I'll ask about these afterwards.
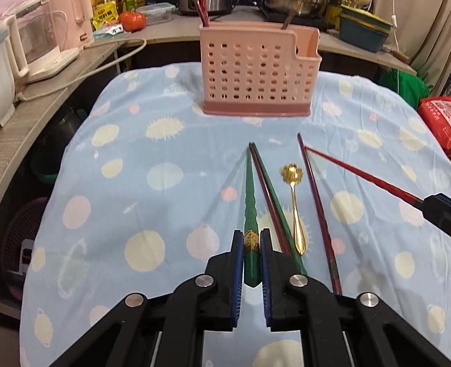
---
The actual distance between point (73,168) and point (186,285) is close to 324mm.
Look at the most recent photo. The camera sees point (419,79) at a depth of 767mm.
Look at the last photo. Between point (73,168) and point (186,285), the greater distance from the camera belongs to point (73,168).
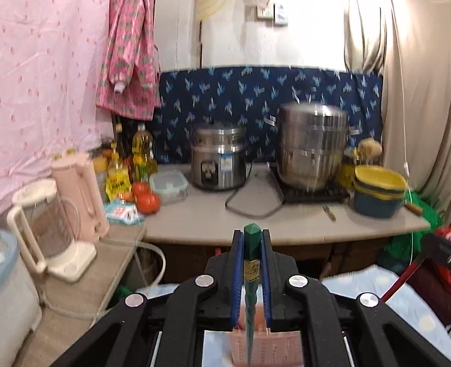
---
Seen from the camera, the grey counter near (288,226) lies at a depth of 731mm.
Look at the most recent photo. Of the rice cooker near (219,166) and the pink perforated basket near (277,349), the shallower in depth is the pink perforated basket.
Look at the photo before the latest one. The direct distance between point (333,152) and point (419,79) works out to 1055mm.
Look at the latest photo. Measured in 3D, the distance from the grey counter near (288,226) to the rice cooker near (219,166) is 356mm.
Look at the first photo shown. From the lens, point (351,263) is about 211mm away.
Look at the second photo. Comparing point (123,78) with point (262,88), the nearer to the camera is point (123,78).
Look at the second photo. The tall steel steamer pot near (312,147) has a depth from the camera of 762mm.
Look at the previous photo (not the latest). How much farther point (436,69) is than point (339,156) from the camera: 465mm.
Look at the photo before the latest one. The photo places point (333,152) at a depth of 312mm.
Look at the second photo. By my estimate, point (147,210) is 789mm from the camera.
